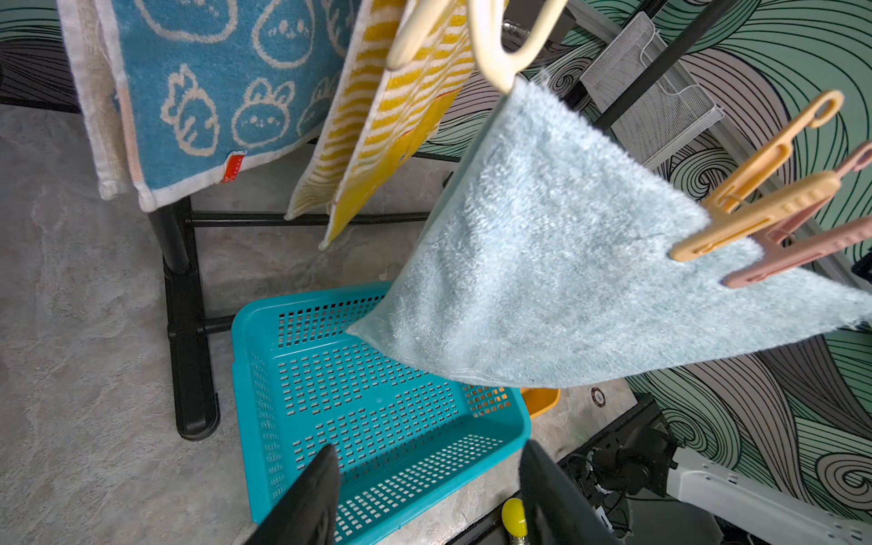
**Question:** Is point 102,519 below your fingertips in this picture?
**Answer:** Yes.

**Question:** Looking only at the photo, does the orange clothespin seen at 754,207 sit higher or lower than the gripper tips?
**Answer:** In the photo, the orange clothespin seen at 754,207 appears higher than the gripper tips.

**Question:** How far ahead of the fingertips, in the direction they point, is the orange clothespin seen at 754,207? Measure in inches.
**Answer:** The orange clothespin seen at 754,207 is 2.6 inches ahead.

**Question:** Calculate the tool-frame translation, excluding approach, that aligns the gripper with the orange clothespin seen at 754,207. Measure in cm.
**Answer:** The in-plane displacement from the gripper axis to the orange clothespin seen at 754,207 amounts to 13.8 centimeters right and 5.4 centimeters up.

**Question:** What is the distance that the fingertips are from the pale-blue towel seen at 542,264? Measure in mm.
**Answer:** About 112 millimeters from the pale-blue towel seen at 542,264.

